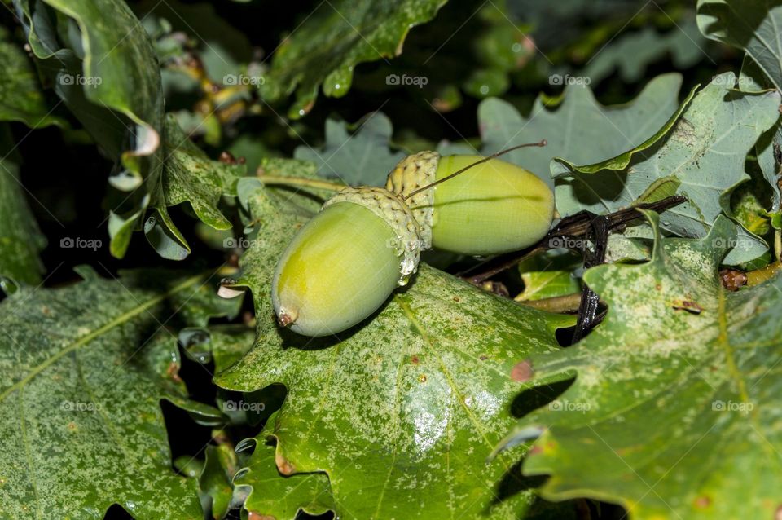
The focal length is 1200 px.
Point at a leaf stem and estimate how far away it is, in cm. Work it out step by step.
Location: (300, 182)
Edge pixels: (258, 178), (346, 187)
Size in the image = sqrt((346 - 258)^2 + (187 - 178)^2) = 88 px
Actual size ≈ 1.8 cm
Depth = focal length * actual size / size in the image = 1200 * 1.8 / 88 = 24.5 cm
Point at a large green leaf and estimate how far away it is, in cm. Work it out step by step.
Location: (576, 125)
Edge pixels: (483, 142), (677, 106)
Size in the image = sqrt((677 - 483)^2 + (142 - 106)^2) = 197 px
Actual size ≈ 4.1 cm
Depth = focal length * actual size / size in the image = 1200 * 4.1 / 197 = 25.0 cm
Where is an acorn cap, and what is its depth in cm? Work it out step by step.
Location: (393, 219)
Edge pixels: (358, 187), (419, 258)
Size in the image = sqrt((419 - 358)^2 + (258 - 187)^2) = 94 px
Actual size ≈ 1.6 cm
Depth = focal length * actual size / size in the image = 1200 * 1.6 / 94 = 20.4 cm
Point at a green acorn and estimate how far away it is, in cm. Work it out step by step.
Location: (474, 201)
Edge pixels: (388, 182), (552, 219)
Size in the image = sqrt((552 - 388)^2 + (219 - 182)^2) = 168 px
Actual size ≈ 2.9 cm
Depth = focal length * actual size / size in the image = 1200 * 2.9 / 168 = 20.7 cm
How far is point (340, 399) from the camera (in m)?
0.20
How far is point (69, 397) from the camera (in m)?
0.23
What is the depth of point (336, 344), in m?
0.20
